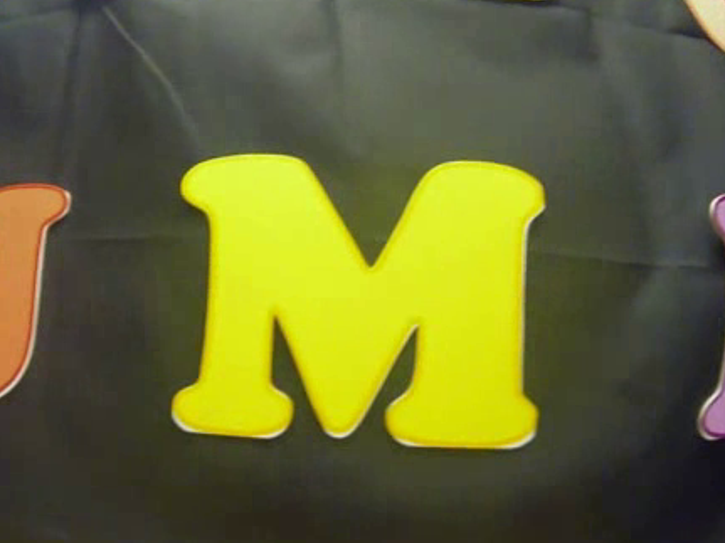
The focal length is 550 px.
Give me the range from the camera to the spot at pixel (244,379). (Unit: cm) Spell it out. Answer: Fifty centimetres.
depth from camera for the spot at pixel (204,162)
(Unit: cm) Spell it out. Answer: Fifty-five centimetres.
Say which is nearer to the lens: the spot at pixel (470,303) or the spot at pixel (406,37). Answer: The spot at pixel (470,303).
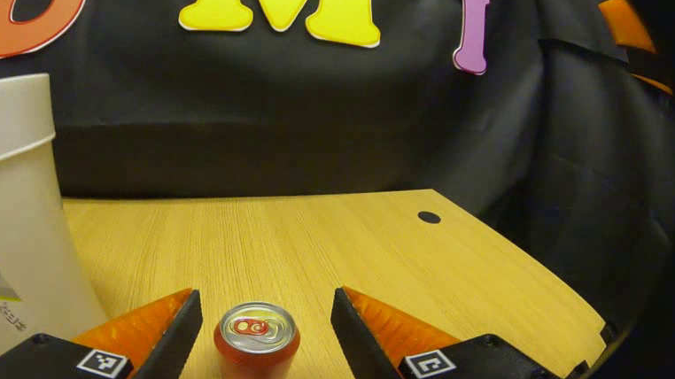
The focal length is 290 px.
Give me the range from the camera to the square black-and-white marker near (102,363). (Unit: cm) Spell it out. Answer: Five centimetres.
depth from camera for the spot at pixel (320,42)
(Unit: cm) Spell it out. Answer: Forty-two centimetres.
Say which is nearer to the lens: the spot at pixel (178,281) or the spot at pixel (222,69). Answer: The spot at pixel (178,281).
